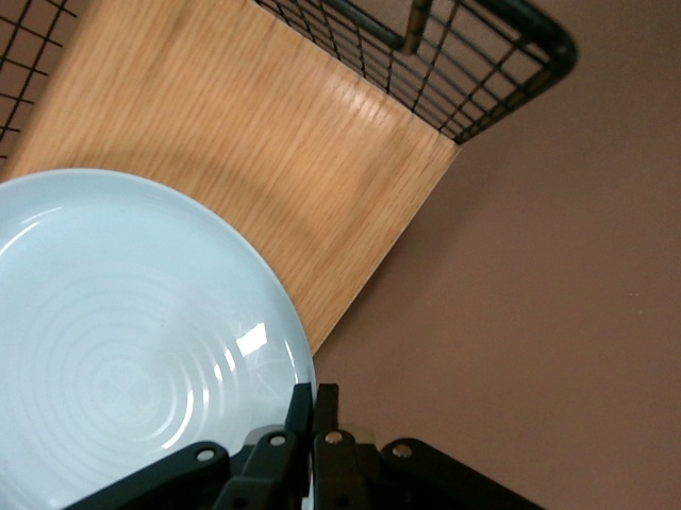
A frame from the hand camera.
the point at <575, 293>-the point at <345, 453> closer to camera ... point at <345, 453>
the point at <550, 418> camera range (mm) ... 334
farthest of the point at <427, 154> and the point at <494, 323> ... point at <494, 323>
